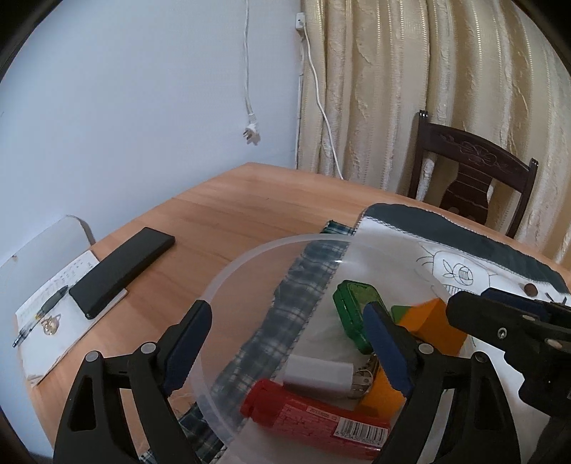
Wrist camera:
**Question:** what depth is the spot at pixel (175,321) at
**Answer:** 17.4cm

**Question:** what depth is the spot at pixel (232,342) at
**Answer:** 16.0cm

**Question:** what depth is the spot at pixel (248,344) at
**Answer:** 16.0cm

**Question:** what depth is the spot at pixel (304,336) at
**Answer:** 16.7cm

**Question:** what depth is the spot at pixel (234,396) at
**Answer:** 12.2cm

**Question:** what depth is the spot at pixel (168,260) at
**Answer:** 24.3cm

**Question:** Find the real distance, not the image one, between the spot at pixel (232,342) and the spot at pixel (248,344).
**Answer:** 1.3cm

